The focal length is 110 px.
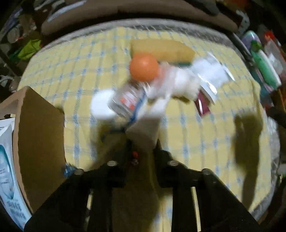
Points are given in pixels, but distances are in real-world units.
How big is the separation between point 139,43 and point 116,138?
145mm

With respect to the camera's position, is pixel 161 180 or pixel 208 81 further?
pixel 208 81

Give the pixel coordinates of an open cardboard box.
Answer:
[39,133]

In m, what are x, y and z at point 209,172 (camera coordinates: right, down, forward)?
(0.052, 0.044, 0.065)

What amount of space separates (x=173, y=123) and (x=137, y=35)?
0.697 ft

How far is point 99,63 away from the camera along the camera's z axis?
0.176 meters

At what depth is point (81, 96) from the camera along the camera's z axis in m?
0.153

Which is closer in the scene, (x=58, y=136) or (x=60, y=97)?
(x=58, y=136)

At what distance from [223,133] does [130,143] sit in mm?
152

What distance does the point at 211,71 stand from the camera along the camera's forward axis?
156 mm

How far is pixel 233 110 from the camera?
161mm

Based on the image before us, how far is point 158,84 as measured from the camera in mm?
130

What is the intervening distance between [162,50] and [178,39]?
0.436 ft

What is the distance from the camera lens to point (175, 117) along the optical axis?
15.1cm

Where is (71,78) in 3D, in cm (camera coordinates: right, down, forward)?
(-12.8, -6.7, 16.4)

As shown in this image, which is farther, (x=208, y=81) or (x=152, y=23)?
(x=152, y=23)

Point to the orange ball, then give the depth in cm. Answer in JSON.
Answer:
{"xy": [144, 67], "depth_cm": 12.4}

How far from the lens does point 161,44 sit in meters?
0.150

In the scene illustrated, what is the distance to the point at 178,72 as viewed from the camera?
13.2 centimetres
